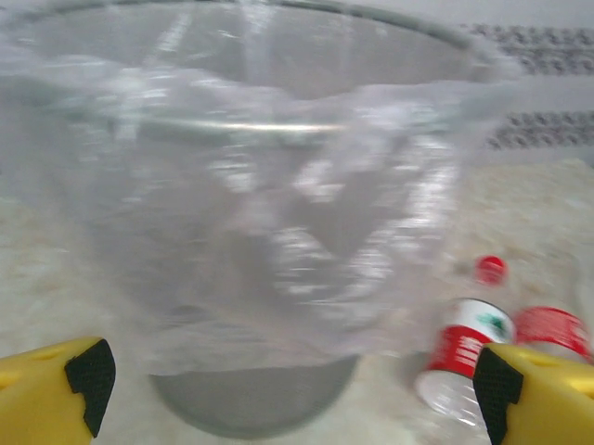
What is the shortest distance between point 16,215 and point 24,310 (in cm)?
17.9

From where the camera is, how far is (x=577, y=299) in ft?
1.431

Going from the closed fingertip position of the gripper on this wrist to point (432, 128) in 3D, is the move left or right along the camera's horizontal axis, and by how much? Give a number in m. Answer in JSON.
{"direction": "right", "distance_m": 0.039}

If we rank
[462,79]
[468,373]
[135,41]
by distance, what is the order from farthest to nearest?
1. [468,373]
2. [135,41]
3. [462,79]

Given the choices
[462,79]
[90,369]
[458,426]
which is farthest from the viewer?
[458,426]

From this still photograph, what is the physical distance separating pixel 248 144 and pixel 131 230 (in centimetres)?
5.3

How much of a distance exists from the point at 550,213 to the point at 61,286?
2.288 feet

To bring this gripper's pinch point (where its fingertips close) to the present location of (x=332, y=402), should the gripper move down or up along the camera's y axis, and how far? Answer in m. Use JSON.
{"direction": "down", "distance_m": 0.120}

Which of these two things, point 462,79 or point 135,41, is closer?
point 462,79

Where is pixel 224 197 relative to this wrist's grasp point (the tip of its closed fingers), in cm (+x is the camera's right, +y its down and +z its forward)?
(-2.0, -4.2, 0.9)

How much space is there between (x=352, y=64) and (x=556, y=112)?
557 millimetres

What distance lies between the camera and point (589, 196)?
627mm

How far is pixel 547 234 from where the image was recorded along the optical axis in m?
0.534

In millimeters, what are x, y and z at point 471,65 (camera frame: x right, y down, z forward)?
(106, -95, 213)

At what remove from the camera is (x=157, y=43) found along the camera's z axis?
26.3cm

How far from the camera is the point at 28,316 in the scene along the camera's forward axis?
367 mm

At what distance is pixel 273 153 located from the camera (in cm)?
9.5

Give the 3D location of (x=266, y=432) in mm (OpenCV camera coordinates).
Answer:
(-19, 164, 288)

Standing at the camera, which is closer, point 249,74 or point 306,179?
point 306,179

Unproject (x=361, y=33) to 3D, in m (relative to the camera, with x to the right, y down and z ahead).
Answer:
(0.054, -0.148, 0.279)

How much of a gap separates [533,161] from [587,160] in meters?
0.139

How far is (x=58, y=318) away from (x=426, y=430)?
36.5cm

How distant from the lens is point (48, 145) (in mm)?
111

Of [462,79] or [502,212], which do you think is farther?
[502,212]

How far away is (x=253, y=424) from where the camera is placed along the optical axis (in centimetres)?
28.1

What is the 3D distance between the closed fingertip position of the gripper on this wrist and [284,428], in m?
0.236

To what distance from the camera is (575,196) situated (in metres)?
0.624
